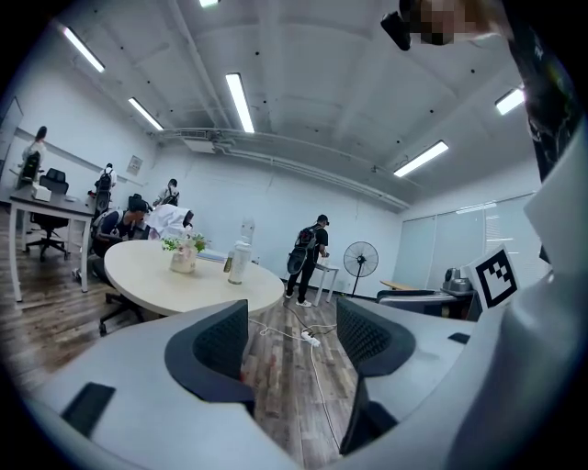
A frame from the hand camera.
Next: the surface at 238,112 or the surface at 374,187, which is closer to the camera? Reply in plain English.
In the comparison between the surface at 238,112 and the surface at 374,187, the closer to the camera is the surface at 238,112.

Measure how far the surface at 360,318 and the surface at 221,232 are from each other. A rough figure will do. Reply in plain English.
The direct distance between the surface at 360,318 and the surface at 221,232 works out to 3.8 m.

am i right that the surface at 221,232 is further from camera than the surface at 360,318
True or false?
true

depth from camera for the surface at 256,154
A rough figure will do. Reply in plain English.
Relative to the camera, the surface at 256,154 sits at a depth of 3.0 m.

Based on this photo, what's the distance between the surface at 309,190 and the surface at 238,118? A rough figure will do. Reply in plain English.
The distance of the surface at 309,190 from the surface at 238,118 is about 2.6 m.

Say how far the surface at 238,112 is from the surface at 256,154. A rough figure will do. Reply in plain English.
Straight-line distance, the surface at 238,112 to the surface at 256,154: 1.2 m.

